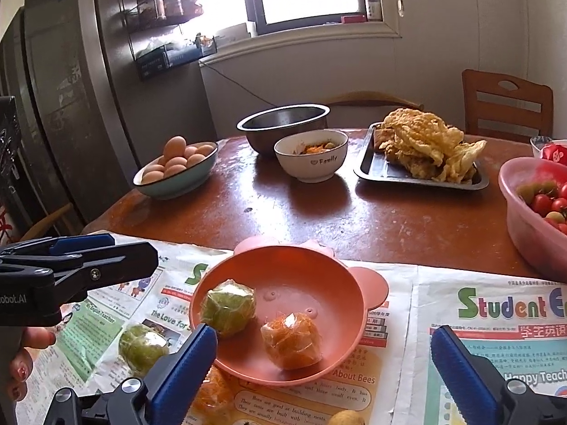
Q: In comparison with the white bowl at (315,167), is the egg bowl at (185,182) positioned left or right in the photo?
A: Left.
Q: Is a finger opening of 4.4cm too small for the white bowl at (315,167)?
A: Yes.
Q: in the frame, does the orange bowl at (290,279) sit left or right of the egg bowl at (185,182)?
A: Right.
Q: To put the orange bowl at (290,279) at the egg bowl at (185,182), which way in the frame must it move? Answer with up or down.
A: Up.
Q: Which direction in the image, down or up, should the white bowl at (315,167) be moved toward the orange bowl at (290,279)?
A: Down.
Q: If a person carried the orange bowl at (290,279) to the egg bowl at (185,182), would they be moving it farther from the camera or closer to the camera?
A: Farther.
